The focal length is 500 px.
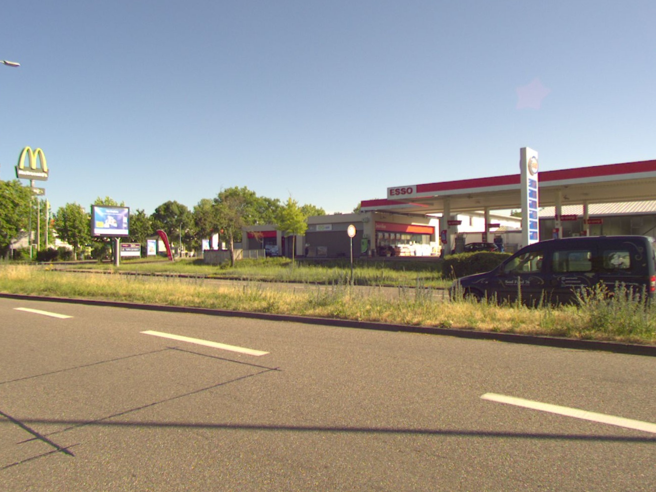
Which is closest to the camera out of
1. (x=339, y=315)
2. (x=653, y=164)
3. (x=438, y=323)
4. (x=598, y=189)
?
(x=438, y=323)

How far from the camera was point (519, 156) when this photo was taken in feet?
81.1

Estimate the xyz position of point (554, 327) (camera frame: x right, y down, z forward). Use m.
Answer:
(3.40, 1.19, 7.83)

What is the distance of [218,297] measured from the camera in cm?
1192

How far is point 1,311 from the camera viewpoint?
1201cm

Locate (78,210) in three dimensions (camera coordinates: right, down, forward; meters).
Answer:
(-35.30, -4.86, 67.82)

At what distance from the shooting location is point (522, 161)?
81.7ft

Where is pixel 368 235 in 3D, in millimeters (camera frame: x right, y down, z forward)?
(3797, -975, 47968)

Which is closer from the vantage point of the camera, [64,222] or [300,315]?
[300,315]

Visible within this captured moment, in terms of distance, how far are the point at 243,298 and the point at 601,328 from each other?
706 centimetres

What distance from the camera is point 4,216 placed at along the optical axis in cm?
7187

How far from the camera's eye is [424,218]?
58.4 meters

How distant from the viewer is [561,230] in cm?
3530

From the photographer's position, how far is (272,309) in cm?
1032

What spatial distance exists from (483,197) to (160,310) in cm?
3132

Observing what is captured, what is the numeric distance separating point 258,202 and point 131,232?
21.1 metres

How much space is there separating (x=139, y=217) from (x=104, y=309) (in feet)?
171

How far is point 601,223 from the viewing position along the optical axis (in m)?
41.6

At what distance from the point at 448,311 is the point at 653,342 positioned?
3.01 meters

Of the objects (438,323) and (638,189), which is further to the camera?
(638,189)

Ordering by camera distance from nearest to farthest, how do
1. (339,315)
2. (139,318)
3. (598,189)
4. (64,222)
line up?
(339,315)
(139,318)
(598,189)
(64,222)

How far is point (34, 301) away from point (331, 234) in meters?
38.7

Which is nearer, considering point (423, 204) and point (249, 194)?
point (423, 204)
